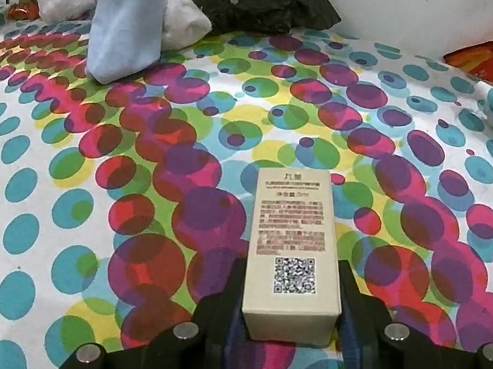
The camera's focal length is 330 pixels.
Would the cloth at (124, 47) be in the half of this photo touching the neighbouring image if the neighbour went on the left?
yes
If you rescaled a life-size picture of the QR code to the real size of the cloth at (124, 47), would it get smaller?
no
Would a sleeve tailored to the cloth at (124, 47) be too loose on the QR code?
yes
